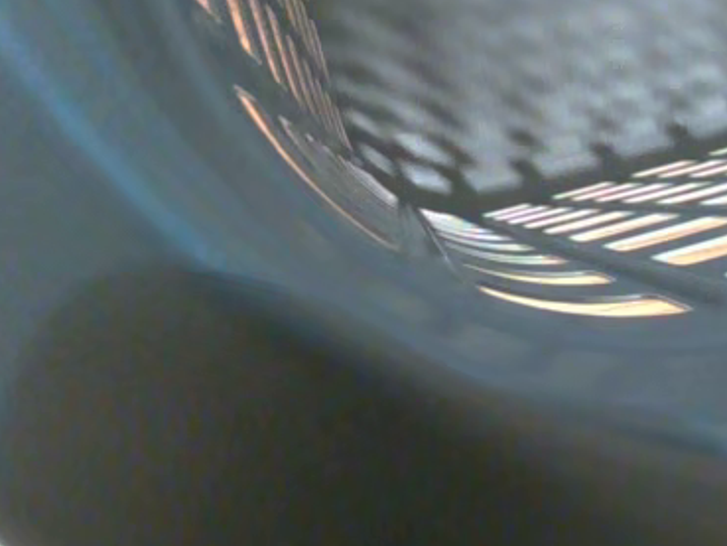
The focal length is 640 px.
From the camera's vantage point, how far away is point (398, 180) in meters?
0.284

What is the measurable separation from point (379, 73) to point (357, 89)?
0.039 ft

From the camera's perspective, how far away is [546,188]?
0.934 feet

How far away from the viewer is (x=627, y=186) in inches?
11.21

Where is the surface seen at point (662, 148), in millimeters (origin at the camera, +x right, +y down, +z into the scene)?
(138, -57, 282)

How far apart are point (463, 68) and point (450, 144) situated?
35 mm

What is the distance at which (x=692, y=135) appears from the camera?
28.1 cm

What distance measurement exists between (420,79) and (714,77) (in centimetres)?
13.7

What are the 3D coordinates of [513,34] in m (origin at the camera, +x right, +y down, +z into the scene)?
(0.067, -0.107, 0.278)

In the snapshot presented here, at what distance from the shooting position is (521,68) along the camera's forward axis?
0.917ft

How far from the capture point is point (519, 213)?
0.920ft

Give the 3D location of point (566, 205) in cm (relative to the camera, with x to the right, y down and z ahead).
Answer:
(9.3, -3.1, 28.6)

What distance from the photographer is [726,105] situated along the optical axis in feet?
0.918

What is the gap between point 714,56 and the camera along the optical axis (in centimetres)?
27.8

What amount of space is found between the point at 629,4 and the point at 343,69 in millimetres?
134

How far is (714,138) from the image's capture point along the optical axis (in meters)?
0.281
